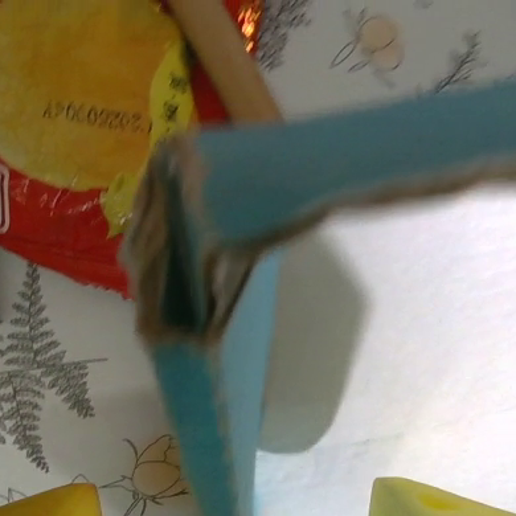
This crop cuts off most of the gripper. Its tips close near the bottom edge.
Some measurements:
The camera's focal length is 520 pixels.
In the wrist camera image, the vertical offset of the red-and-yellow snack packet at [50, 119] from the gripper's pointing line is 0.061 m up.
The remaining forward travel before the fingers are even with the red-and-yellow snack packet at [50, 119] is 0.061 m.
To bring the tool in line with the red-and-yellow snack packet at [50, 119], nudge it left.
